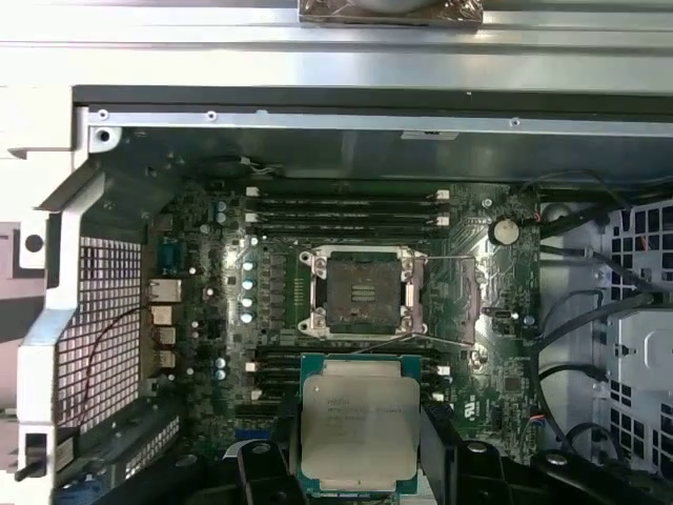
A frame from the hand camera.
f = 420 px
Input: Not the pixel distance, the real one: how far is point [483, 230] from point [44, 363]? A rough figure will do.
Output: About 12 inches.
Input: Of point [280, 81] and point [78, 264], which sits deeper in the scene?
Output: Point [280, 81].
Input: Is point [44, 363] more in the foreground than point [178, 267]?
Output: Yes.
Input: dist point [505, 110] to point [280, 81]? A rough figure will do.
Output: About 9 inches.
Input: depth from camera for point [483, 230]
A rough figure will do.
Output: About 13 inches.
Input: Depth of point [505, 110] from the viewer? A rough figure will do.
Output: About 7 inches.
